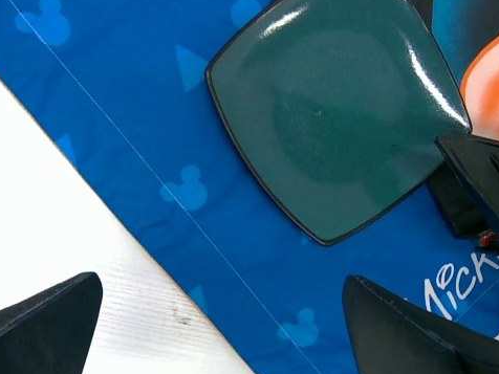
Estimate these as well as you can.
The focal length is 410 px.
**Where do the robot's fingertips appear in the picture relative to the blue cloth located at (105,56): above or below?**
The robot's fingertips appear below the blue cloth located at (105,56) in the picture.

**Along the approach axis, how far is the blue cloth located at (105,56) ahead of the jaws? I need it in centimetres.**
The blue cloth located at (105,56): 21.0 centimetres.

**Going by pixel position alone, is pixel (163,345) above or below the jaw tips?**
Pixel (163,345) appears below the jaw tips in the photo.

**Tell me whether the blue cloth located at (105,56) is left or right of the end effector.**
Should be left.

